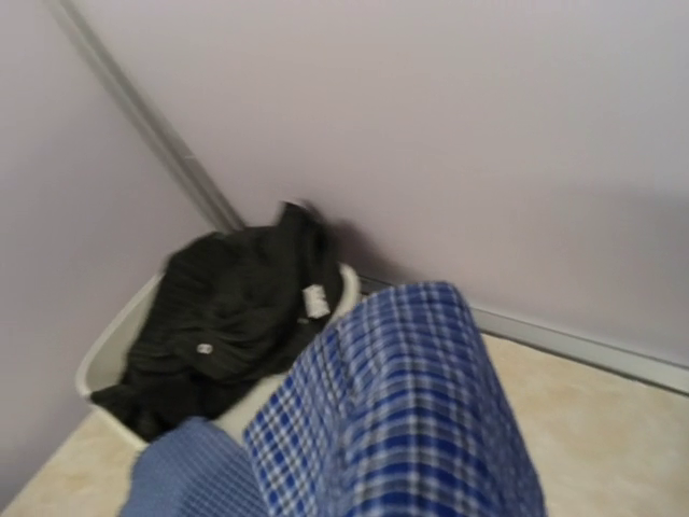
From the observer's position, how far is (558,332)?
0.488 m

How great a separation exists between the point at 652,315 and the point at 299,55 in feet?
1.190

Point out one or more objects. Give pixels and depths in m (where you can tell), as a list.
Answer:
- black shirt (231,312): 0.657 m
- basket (108,366): 0.694 m
- sleeve (398,420)

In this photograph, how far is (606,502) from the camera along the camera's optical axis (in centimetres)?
35.8

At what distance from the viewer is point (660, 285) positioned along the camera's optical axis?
14.47 inches

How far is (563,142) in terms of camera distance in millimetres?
343

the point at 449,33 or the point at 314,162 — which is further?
the point at 314,162

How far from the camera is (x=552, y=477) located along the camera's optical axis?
392 mm

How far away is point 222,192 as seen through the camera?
81.6 centimetres

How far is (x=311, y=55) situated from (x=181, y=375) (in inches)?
15.69

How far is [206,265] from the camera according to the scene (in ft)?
2.401

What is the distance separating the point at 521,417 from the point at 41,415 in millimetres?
662

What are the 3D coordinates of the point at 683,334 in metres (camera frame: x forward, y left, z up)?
(0.383, -0.267, -0.059)

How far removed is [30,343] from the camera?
0.708 m

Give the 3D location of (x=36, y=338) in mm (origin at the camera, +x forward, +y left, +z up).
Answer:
(712, 428, -113)

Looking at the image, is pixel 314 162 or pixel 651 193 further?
pixel 314 162

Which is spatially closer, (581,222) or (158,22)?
(581,222)

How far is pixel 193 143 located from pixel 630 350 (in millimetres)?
607
